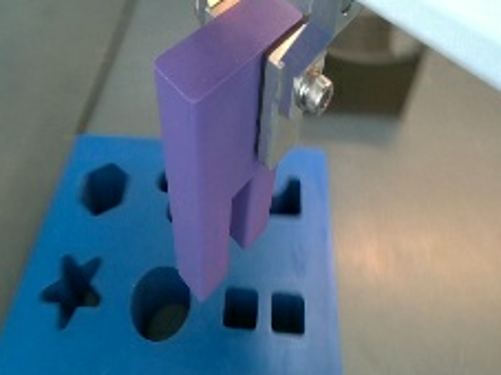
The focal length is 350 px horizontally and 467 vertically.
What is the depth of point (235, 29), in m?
0.126
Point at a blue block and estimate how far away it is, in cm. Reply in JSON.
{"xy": [76, 373], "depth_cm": 22.2}
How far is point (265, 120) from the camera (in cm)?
13.4
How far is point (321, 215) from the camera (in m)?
0.275
